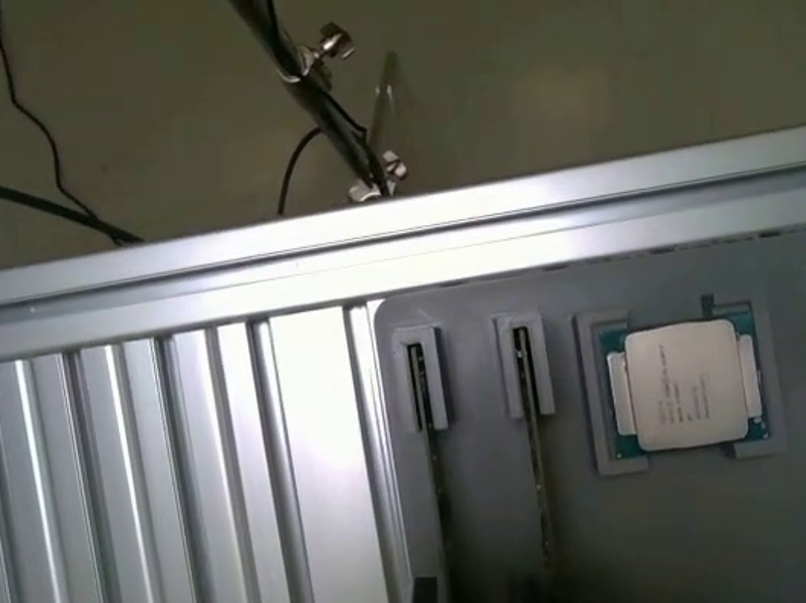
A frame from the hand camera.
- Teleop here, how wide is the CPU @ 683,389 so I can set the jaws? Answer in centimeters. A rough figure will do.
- 5 centimeters wide.
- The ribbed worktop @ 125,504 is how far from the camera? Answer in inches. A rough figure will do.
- 10 inches, roughly.
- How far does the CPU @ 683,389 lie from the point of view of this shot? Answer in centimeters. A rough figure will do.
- About 20 centimeters from the camera.
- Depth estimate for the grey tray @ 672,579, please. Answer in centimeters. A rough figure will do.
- Depth: 22 centimeters.
